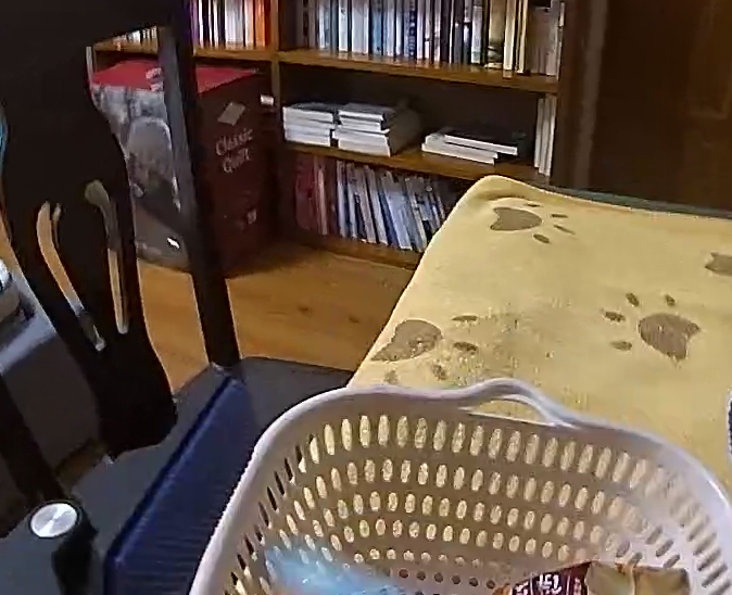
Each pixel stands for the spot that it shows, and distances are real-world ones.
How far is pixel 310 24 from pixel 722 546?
1806mm

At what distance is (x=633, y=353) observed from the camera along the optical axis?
0.371 m

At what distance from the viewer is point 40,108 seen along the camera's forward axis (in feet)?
1.858

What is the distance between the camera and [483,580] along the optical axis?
25.0 cm

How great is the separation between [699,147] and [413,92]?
0.819 metres

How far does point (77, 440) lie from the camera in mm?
1275

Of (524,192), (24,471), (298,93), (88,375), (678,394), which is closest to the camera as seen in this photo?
(678,394)

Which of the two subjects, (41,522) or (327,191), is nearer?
(41,522)

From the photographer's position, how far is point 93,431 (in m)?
1.309

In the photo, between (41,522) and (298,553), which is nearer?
(41,522)

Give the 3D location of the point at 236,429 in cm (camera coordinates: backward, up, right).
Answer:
(-11.6, -2.4, -2.3)

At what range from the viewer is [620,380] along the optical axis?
1.154ft

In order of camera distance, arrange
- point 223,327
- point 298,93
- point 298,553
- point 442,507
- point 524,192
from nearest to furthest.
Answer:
point 298,553
point 442,507
point 524,192
point 223,327
point 298,93

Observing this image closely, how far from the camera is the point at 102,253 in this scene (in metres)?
0.671

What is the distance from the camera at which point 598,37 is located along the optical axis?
1.560 meters

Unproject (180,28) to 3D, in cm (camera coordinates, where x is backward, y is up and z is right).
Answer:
(-69.1, 29.1, -21.8)

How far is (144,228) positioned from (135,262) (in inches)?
50.39

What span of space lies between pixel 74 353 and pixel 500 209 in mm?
462

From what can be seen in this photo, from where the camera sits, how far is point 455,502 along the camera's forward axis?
25.3 centimetres

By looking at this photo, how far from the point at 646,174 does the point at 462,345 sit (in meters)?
1.556

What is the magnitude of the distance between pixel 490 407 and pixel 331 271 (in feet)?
5.495

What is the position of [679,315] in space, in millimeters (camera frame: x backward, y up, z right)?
(-395, -15, 199)

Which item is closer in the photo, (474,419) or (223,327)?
(474,419)
